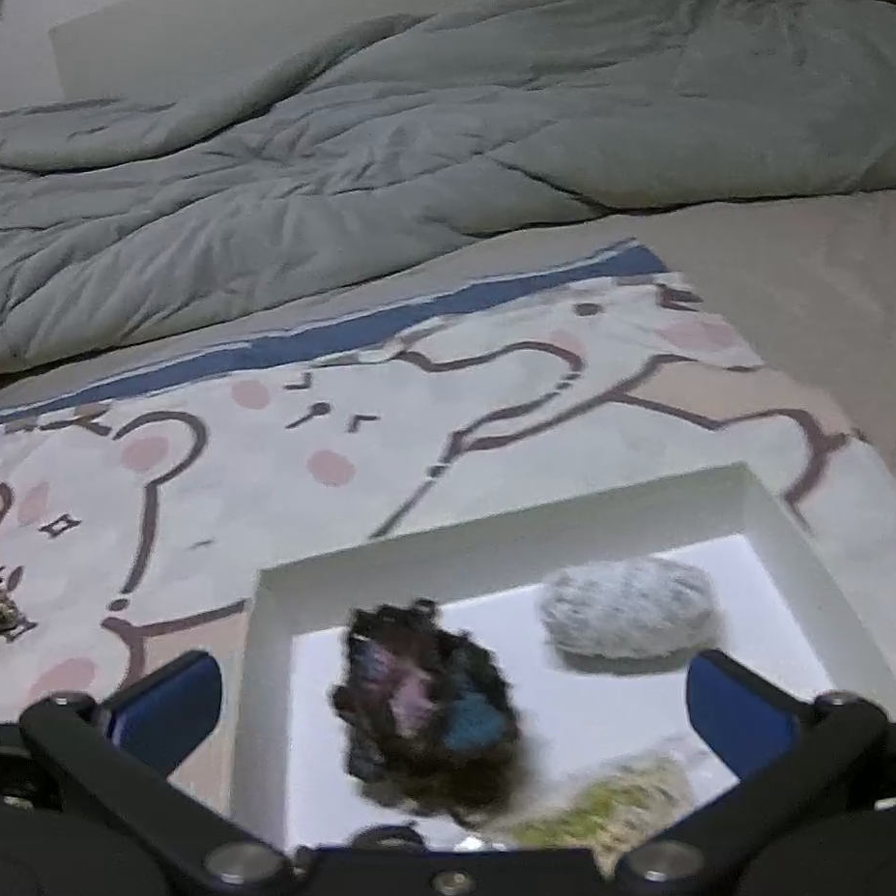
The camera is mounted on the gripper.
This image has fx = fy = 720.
Would a person carrying the white cardboard box located at (791, 625) over to the grey yarn ball have to move it toward the right or the left side of the photo?
Left
Would a 64 millimeters gap between the fingers be too small for the grey yarn ball?
No
